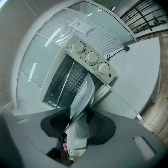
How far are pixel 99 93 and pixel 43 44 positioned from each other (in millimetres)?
1379

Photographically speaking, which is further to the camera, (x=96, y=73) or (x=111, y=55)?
(x=111, y=55)

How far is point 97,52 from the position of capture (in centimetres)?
16.3

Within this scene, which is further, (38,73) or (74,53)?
(38,73)

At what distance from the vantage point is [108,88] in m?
0.199

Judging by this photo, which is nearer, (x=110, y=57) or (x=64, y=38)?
(x=110, y=57)

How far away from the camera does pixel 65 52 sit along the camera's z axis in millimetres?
159

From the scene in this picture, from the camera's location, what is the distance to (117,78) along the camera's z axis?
0.215 metres

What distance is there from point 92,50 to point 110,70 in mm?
110

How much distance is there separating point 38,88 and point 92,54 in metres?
1.428

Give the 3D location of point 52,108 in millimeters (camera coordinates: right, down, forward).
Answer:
(-198, 156, 260)

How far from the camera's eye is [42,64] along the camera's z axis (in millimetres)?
820

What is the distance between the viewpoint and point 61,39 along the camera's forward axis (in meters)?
0.727

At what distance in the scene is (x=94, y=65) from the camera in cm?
17.9

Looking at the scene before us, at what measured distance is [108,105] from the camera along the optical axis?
178 millimetres

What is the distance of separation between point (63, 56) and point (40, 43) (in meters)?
1.276

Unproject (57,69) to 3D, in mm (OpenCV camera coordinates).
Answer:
(-113, -62, 191)
